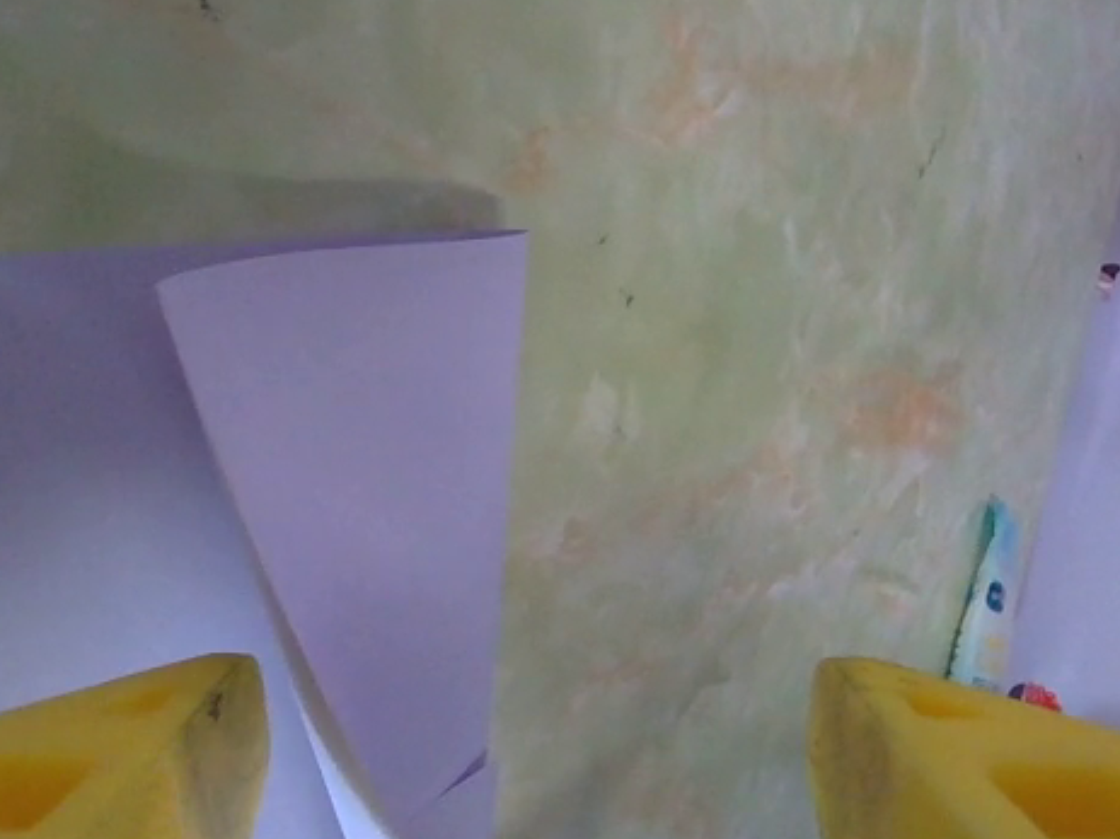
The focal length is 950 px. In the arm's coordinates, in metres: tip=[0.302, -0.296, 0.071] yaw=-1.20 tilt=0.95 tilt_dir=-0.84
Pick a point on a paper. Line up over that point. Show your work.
Paper: at (49, 542)
Where the gripper would land: (229, 514)
Error right in the image ≈ -0.023 m
Error up in the image ≈ 0.002 m
Image right, in the arm's axes = (cos(yaw), sin(yaw)) = (cos(-1.20), sin(-1.20)) = (0.362, -0.932)
Image up, in the arm's axes = (-sin(yaw), cos(yaw)) = (0.932, 0.362)
Move = error right × image right + error up × image up = -0.023 × (0.362, -0.932) + 0.002 × (0.932, 0.362) = (-0.006, 0.022) m
Goal = tip + move = (0.302, -0.296) + (-0.006, 0.022) = (0.296, -0.274) m
Length of the move = √((-0.006)² + 0.022²) = 0.023 m
Lined up to begin with (within 0.02 m)? 0.023 ≥ 0.02, so no
